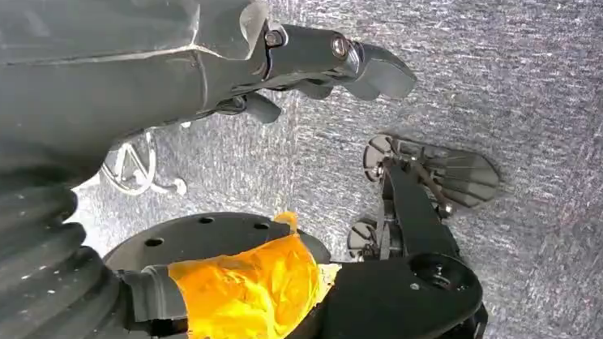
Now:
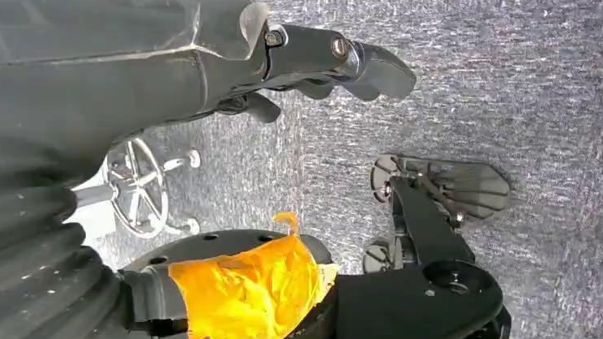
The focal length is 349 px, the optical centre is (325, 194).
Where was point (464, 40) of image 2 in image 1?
[473, 25]
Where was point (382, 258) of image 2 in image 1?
[367, 235]
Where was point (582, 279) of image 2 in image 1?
[554, 272]
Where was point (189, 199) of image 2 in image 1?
[177, 159]
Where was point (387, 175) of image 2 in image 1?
[380, 155]
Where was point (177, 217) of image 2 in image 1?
[164, 176]
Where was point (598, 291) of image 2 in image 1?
[567, 284]
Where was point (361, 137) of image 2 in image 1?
[357, 114]
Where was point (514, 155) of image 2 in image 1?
[507, 148]
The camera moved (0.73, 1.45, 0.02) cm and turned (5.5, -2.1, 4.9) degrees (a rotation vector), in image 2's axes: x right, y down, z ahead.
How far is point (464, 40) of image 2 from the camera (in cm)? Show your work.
Same point in image 1: (473, 25)
Lens distortion: small
With the camera's turn undone = (473, 25) rotated by (-5.5, 2.1, -4.9) degrees = (468, 50)
Parallax in y = 50 - 40 = 10 px
Pixels from centre = 50 - 194 = -144 px
Depth = (focal length · move down - pixels from centre · move ahead) / parallax = (349 · 1.45 - (-144) · 0.02) / 10 = (506.05 - (-2.88)) / 10 = 508.93 / 10 = 50.9 cm
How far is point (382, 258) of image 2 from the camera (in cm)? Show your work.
Same point in image 1: (367, 235)
Lens distortion: small
With the camera's turn undone = (367, 235) rotated by (-5.5, 2.1, -4.9) degrees = (386, 265)
Parallax in y = 265 - 258 = 7 px, too small to triangulate
Depth by eye ≈ 68.7 cm
